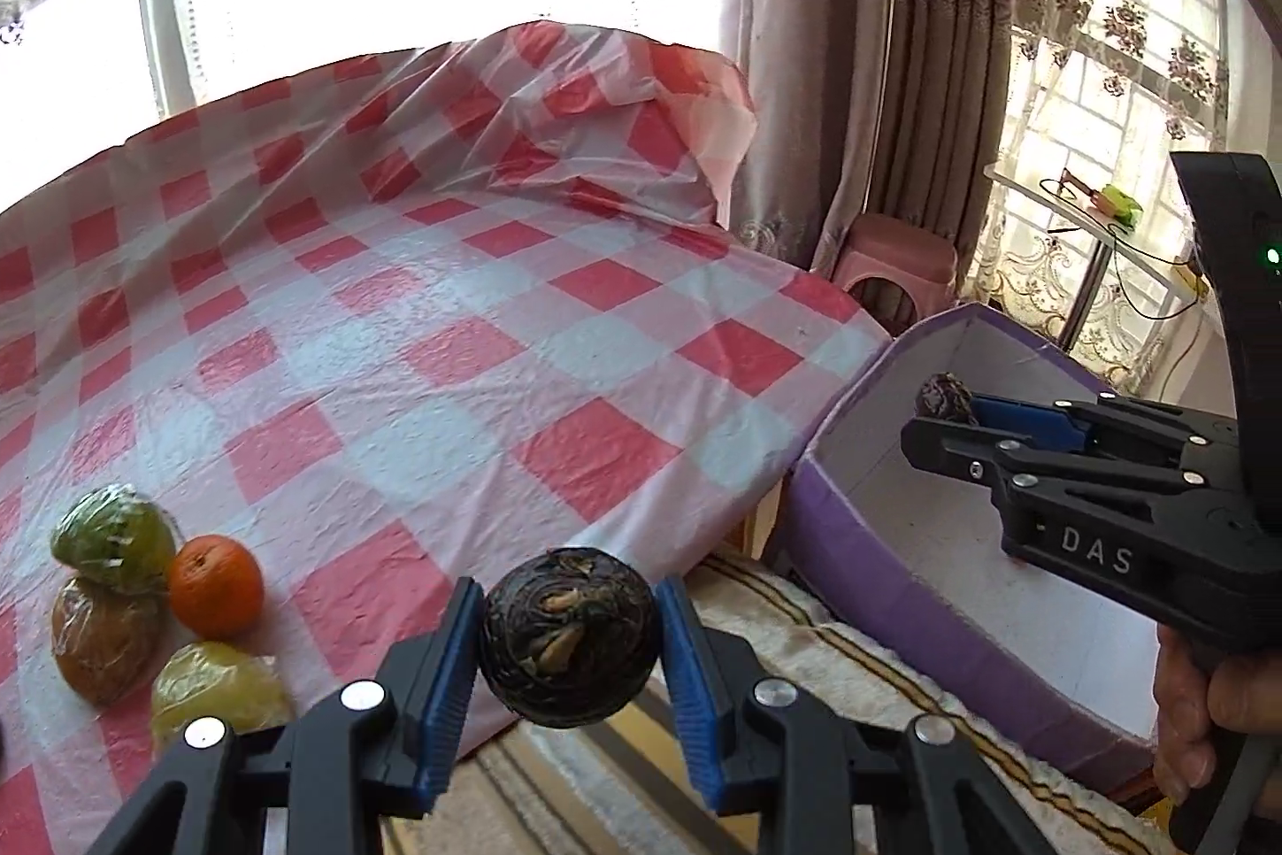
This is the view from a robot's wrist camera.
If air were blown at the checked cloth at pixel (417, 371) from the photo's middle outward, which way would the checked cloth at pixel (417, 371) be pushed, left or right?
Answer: Left
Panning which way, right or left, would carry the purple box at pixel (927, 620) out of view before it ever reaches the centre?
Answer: Left
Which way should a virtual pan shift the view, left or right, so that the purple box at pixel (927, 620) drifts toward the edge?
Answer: Left
